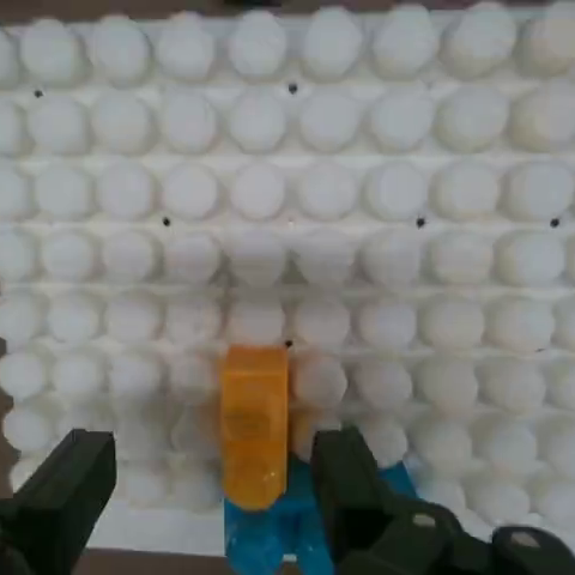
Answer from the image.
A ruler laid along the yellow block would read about 7.4 centimeters.
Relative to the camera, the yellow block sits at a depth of 19.8 centimeters.
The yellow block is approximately 3.1 centimeters in width.
